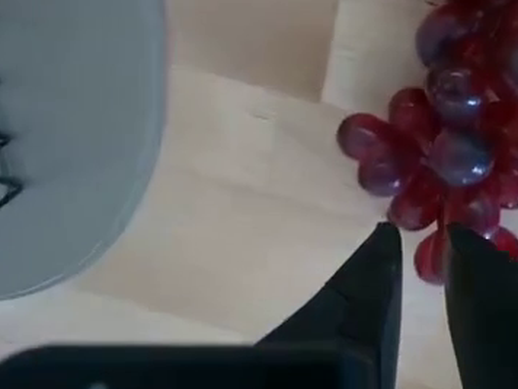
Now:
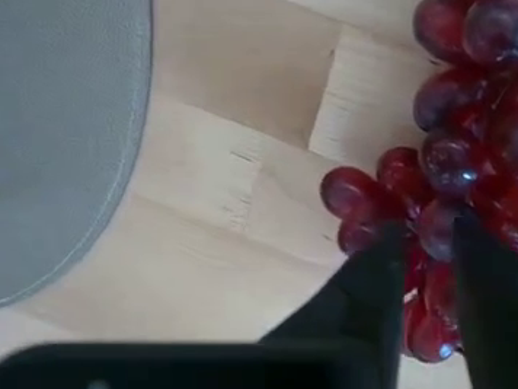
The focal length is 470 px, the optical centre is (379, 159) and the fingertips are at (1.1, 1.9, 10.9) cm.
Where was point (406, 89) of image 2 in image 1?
[408, 31]
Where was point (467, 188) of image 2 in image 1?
[473, 115]
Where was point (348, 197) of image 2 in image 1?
[363, 141]
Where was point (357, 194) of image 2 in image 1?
[371, 137]
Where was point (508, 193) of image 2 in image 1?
[513, 116]
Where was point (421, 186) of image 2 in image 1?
[431, 122]
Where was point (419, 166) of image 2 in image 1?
[427, 101]
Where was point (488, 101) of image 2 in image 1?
[485, 31]
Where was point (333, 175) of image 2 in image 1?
[348, 122]
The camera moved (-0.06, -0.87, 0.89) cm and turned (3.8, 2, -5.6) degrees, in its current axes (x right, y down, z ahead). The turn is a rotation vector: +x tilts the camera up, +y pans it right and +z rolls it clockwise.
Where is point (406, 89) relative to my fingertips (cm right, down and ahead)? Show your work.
In image 1: (408, 31)
Lens distortion: small
Without the rotation = (408, 31) rotated by (-3.8, -2, 5.6) degrees = (402, 67)
Disparity in y = 67 − 89 = -22 px
Pixels from centre = 67 − 159 = -92 px
Depth = (focal length × move down − pixels from centre × move ahead) / disparity = (470 × (-0.87) − (-92) × 0.89) / (-22) = (-408.9 − (-81.88)) / (-22) = -327.02 / (-22) = 14.9 cm
Right of the camera = (x − centre x) × depth / focal length = (406 − 379) × 14.9 / 470 = 0.9 cm
Down from the camera = (y − centre y) × depth / focal length = (89 − 159) × 14.9 / 470 = -2.2 cm
From the fingertips = (right, down, depth) − fingertips = (0.9, -2.2, 14.9) − (1.1, 1.9, 10.9) = (-0.2, -4.1, 4.0) cm
Between the fingers? no
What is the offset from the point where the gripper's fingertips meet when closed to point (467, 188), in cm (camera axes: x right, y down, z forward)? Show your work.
In image 1: (473, 115)
Lens distortion: small
Without the rotation = (473, 115) rotated by (-3.8, -2, 5.6) degrees = (458, 155)
Disparity in y = 155 − 188 = -33 px
Pixels from centre = 155 − 159 = -4 px
Depth = (focal length × move down − pixels from centre × move ahead) / disparity = (470 × (-0.87) − (-4) × 0.89) / (-33) = (-408.9 − (-3.56)) / (-33) = -405.34 / (-33) = 12.3 cm
Right of the camera = (x − centre x) × depth / focal length = (467 − 379) × 12.3 / 470 = 2.3 cm
Down from the camera = (y − centre y) × depth / focal length = (188 − 159) × 12.3 / 470 = 0.8 cm
From the fingertips = (right, down, depth) − fingertips = (2.3, 0.8, 12.3) − (1.1, 1.9, 10.9) = (1.2, -1.1, 1.4) cm
Between the fingers? no
